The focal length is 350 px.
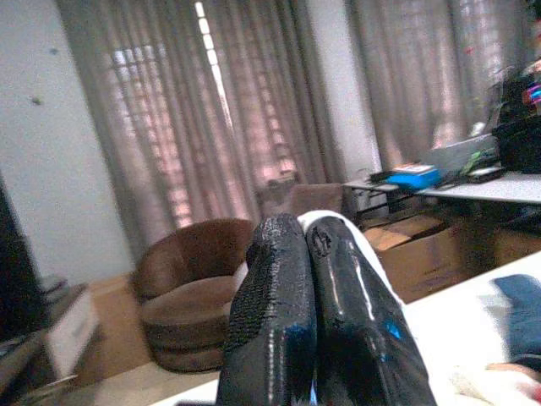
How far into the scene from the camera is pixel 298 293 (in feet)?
0.212

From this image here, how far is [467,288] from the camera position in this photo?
2.292ft

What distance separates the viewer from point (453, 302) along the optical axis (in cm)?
66.3

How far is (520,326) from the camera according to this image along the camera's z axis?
1.696ft

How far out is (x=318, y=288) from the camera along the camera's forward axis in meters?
0.068

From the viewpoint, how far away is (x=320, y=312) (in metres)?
0.064

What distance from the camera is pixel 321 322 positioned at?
0.063 metres

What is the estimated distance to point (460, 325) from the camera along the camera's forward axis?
58.9 centimetres

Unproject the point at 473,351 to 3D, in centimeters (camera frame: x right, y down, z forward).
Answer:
(30.3, 22.0, 51.8)

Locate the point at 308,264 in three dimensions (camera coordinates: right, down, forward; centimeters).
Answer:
(0.8, 1.3, 7.4)

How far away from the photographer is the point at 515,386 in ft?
1.094
